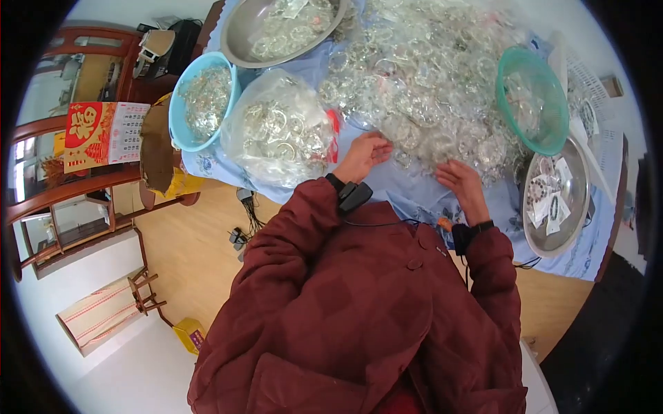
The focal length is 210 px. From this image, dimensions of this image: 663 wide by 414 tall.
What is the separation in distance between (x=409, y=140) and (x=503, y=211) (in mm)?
345

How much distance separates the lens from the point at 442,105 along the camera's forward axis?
1.267 ft

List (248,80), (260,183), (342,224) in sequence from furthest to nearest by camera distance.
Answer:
(260,183) > (248,80) > (342,224)

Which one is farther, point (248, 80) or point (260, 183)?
point (260, 183)

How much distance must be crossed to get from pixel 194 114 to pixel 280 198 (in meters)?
0.402

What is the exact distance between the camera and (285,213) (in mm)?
365

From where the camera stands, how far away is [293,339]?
5.95 inches

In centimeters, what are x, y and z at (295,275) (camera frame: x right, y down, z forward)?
(-5.0, 10.1, 29.0)

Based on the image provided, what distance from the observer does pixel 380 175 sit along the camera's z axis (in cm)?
51.5

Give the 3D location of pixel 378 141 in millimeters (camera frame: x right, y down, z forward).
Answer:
(102, -136, 429)

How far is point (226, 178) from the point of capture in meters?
0.632

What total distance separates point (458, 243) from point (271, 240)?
14.51 inches

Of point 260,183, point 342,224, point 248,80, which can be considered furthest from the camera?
point 260,183

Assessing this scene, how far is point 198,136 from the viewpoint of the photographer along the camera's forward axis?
55.7cm

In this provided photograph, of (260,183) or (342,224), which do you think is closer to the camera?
(342,224)

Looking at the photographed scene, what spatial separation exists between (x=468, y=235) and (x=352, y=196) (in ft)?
0.832

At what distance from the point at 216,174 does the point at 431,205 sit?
2.171ft

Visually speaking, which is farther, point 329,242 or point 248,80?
point 248,80

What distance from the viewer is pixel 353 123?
49.6 cm

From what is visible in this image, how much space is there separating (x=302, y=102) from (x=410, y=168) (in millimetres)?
316

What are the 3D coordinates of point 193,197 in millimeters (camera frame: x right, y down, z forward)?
(-1186, -74, 1552)

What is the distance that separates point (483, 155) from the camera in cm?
39.8

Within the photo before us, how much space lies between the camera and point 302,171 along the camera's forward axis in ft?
1.795
